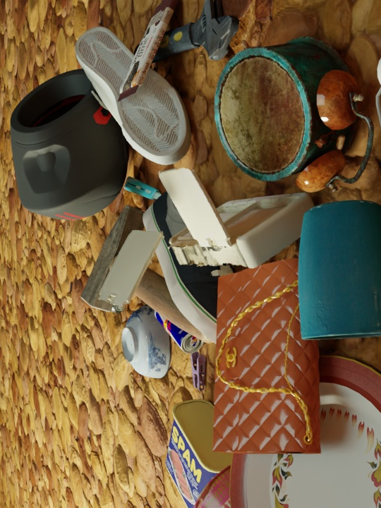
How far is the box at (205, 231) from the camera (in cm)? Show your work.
Endpoints: (109, 267), (312, 203)
True size ≈ 19.8 cm
Size in pixels = √((312 − 109)² + (267 − 203)²) = 213 px
Focal length ≈ 650 px
Depth = focal length × true size ÷ size in pixels = 650 × 19.8 ÷ 213 = 60.4 cm
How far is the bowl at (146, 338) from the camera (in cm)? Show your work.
Endpoints: (146, 305), (146, 377)
True size ≈ 10.6 cm
Size in pixels = 377 − 305 = 72 px
Depth = focal length × true size ÷ size in pixels = 650 × 10.6 ÷ 72 = 95.7 cm
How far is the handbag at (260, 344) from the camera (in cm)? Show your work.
Endpoints: (267, 263), (267, 453)
True size ≈ 17.8 cm
Size in pixels = 453 − 263 = 190 px
Depth = focal length × true size ÷ size in pixels = 650 × 17.8 ÷ 190 = 60.9 cm
